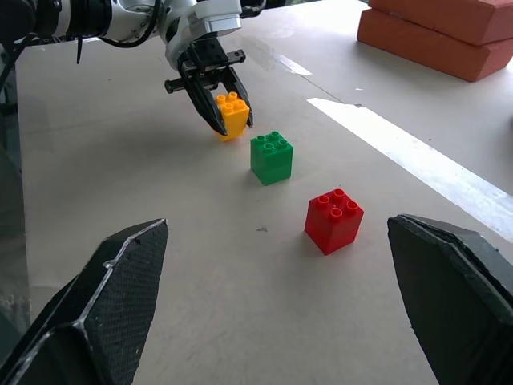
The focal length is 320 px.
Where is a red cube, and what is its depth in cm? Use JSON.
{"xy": [333, 216], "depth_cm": 22.9}
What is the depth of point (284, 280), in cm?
23.1
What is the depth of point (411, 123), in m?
0.39
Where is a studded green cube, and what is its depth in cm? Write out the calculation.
Position in the image: (271, 150)
Opposite edges: (272, 131), (272, 183)
Apparent size = 183 - 131 = 52 px
Physical size: about 4.9 cm
Distance = focal length * physical size / apparent size = 320 * 4.9 / 52 = 30.2 cm
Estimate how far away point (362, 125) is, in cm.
38.9
